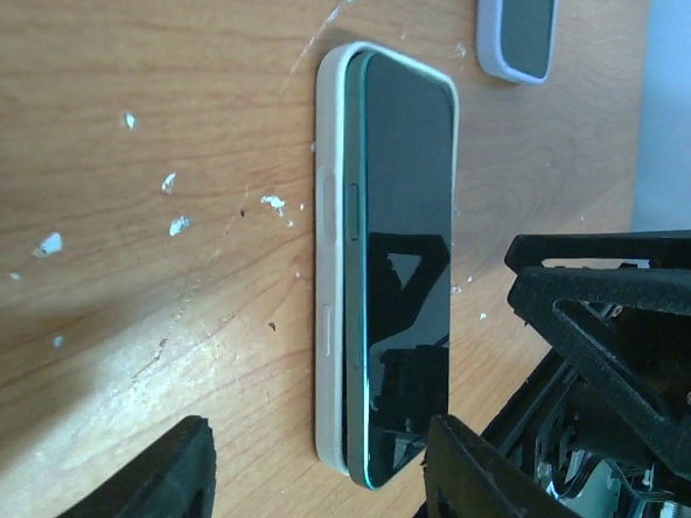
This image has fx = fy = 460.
would 20 cm of forward travel leave the gripper short of the phone @ (402, 103) nope
Up or down, going by the wrist camera, to point the end effector at the phone @ (402, 103)? Use a full sentence. From the wrist cam's viewpoint, getting the tool on the phone @ (402, 103) means going up.
Does aligning the hand with the phone @ (402, 103) involve moving right? yep
